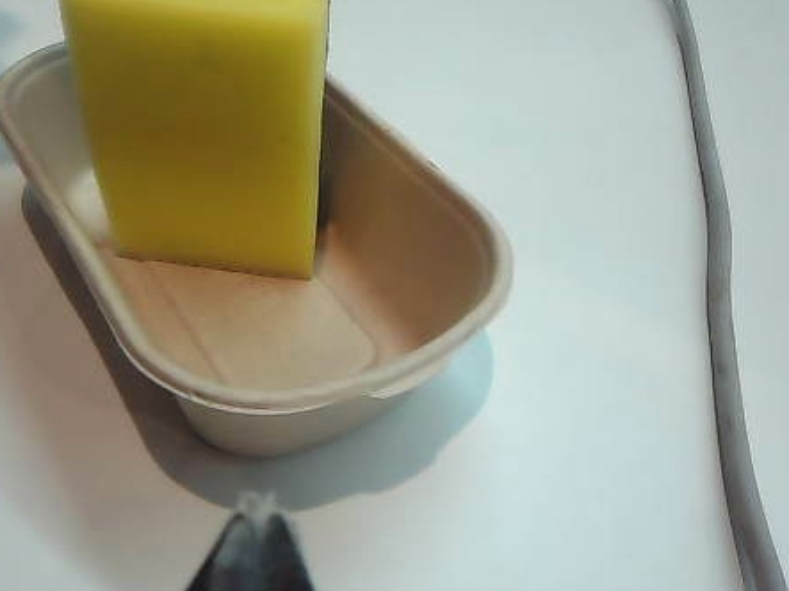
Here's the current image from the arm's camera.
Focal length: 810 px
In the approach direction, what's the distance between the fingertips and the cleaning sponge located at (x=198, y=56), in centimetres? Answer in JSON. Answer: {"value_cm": 14.4}
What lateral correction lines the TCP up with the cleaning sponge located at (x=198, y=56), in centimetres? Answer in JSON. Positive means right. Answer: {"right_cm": -2.9}
